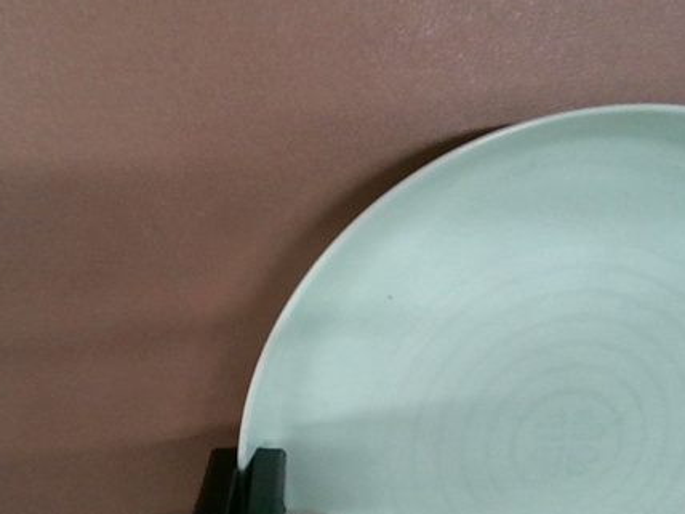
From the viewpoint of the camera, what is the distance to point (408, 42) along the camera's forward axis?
0.482 feet

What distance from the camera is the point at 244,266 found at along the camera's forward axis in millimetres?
153

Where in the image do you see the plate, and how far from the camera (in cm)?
(554, 372), 17.1 cm

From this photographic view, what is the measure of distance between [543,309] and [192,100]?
0.103 metres

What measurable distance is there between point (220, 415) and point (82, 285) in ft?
0.161

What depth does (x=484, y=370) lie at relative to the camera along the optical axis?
6.63 inches

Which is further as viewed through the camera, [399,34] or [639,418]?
[639,418]

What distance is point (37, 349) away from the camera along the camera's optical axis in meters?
0.149

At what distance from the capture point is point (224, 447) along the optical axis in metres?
0.159

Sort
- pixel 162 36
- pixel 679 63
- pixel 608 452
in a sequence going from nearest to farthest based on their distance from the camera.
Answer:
pixel 162 36, pixel 679 63, pixel 608 452

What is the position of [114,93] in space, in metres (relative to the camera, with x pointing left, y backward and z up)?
(0.053, -0.138, 0.038)

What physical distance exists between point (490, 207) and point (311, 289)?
0.048 metres

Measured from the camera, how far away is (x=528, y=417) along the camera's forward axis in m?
0.174

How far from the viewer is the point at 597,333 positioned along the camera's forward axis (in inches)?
6.68

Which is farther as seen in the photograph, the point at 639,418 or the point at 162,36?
the point at 639,418

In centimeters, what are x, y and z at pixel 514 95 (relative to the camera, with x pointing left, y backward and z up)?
(-4.1, -15.4, 3.9)

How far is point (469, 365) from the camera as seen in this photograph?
16.7 centimetres

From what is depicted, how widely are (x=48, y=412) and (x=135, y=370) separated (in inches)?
0.99
